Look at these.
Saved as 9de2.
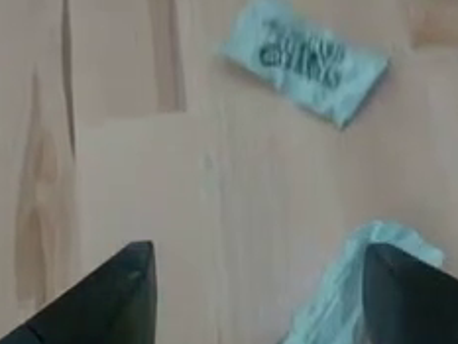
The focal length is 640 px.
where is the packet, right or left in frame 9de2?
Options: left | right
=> right
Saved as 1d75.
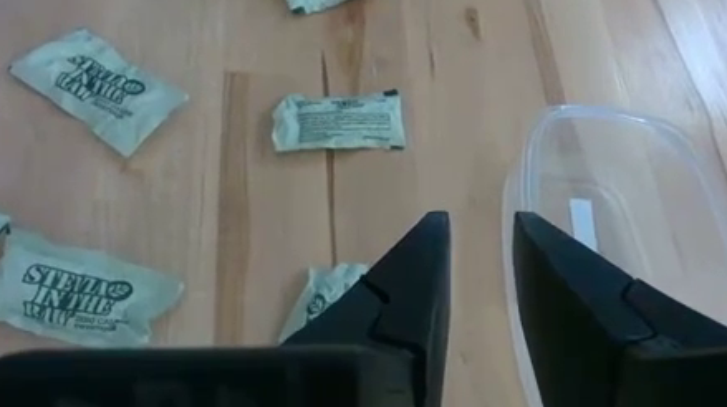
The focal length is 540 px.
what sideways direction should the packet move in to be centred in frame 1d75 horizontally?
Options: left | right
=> right
